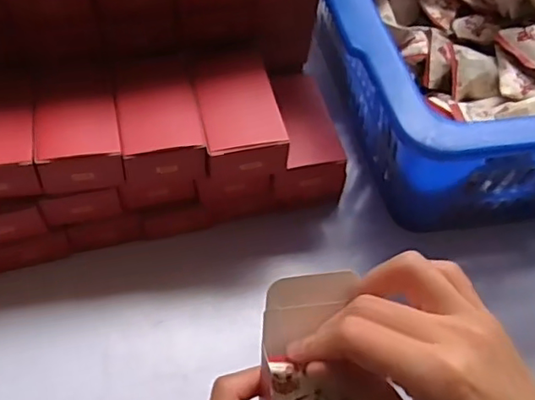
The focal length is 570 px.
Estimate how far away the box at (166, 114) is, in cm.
38.1
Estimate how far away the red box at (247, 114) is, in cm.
38.2
